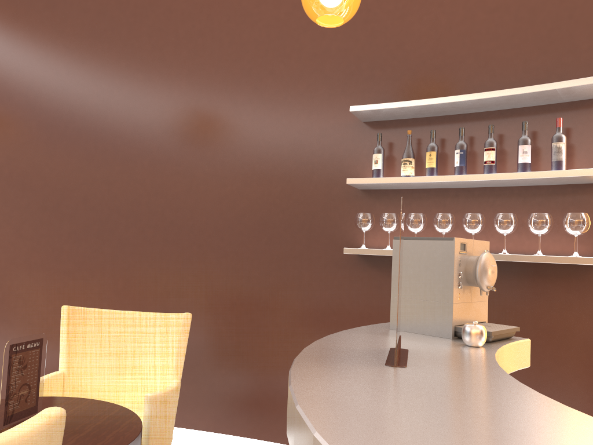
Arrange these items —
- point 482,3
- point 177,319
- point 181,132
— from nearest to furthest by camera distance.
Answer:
1. point 177,319
2. point 482,3
3. point 181,132

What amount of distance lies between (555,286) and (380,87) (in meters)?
1.59

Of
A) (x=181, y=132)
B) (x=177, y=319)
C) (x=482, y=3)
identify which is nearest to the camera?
(x=177, y=319)

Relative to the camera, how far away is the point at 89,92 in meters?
3.92

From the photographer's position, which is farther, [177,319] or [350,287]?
[350,287]

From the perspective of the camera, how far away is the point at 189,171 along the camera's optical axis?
3.74 m

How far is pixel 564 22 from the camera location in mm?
2793

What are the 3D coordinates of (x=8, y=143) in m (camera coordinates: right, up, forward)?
(-2.22, 0.60, 3.95)

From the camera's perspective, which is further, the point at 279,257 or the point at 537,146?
the point at 279,257

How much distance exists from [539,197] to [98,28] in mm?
3351

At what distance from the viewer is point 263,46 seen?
366 centimetres

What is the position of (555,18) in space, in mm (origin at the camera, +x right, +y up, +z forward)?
(1424, 1122, 2822)

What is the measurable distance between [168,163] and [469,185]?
83.5 inches

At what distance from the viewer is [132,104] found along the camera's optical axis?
3.86m

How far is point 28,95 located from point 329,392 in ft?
12.8

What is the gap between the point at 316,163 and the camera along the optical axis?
3465 millimetres

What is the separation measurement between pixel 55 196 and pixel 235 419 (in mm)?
2126

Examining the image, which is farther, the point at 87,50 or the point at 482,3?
the point at 87,50

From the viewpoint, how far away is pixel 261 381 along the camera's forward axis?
3.48m

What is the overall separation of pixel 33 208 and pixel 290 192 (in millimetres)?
1998

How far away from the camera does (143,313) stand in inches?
116

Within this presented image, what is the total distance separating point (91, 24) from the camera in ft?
13.0

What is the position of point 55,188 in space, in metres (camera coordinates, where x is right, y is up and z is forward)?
(-1.83, 0.26, 3.90)
